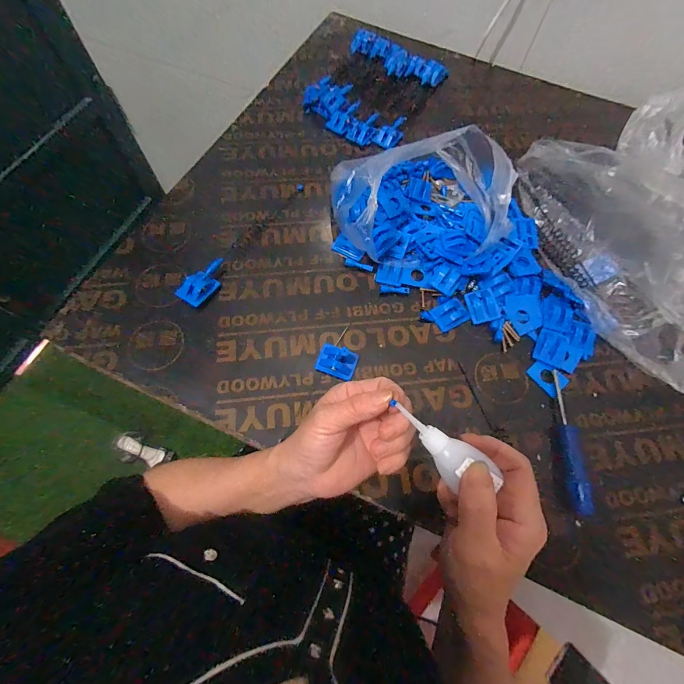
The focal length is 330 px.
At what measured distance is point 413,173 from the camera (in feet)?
1.68

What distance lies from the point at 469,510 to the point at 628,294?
1.293 ft

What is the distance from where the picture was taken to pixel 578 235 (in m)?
0.47

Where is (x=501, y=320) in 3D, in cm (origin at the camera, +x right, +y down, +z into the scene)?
(20.0, -2.6, 42.1)

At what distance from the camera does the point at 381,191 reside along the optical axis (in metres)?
0.47

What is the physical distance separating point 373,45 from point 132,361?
0.70 metres

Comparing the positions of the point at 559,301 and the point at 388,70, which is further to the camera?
the point at 388,70

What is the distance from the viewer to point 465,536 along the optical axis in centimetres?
22.2

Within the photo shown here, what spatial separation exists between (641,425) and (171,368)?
54.7 centimetres

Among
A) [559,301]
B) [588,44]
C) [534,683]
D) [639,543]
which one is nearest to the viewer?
[639,543]

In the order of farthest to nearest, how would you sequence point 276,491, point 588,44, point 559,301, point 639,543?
point 588,44 → point 559,301 → point 639,543 → point 276,491

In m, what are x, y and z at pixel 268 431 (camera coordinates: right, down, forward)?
(-0.081, 0.099, 0.365)

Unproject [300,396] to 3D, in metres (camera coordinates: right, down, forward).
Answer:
(-0.048, 0.063, 0.378)

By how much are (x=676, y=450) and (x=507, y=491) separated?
0.959 ft

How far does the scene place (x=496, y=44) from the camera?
2.123ft

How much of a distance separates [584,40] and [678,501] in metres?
0.74

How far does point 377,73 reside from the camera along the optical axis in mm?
602

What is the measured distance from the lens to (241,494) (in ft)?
1.00

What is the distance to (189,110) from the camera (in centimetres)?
66.9

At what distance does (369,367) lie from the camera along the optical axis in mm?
394

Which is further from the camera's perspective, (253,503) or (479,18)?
(479,18)

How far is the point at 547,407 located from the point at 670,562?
0.18m

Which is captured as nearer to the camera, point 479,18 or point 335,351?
point 335,351
